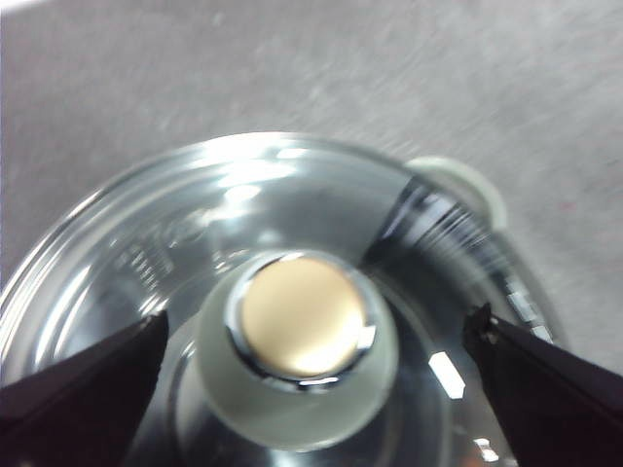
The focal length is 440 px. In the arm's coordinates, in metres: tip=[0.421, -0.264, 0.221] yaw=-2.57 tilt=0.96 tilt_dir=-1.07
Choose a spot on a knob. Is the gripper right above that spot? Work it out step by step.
Knob: at (302, 390)
Spot straight below the gripper: (316, 331)
Gap right in the picture: about -0.004 m
Gap up in the picture: about -0.015 m
Picture right, in the arm's axes = (cos(yaw), sin(yaw)) = (cos(-2.57), sin(-2.57)) = (-0.841, -0.541)
Picture up, in the arm's axes = (-sin(yaw), cos(yaw)) = (0.541, -0.841)
Move = gap right * picture right + gap up * picture up = -0.004 * (-0.841, -0.541) + (-0.015) * (0.541, -0.841) = (-0.005, 0.015) m
Goal = tip + move = (0.421, -0.264) + (-0.005, 0.015) = (0.416, -0.249) m
Length of the move = sqrt((-0.005)^2 + 0.015^2) = 0.016 m
Lined up (within 0.02 m)? 0.016 < 0.02, so yes
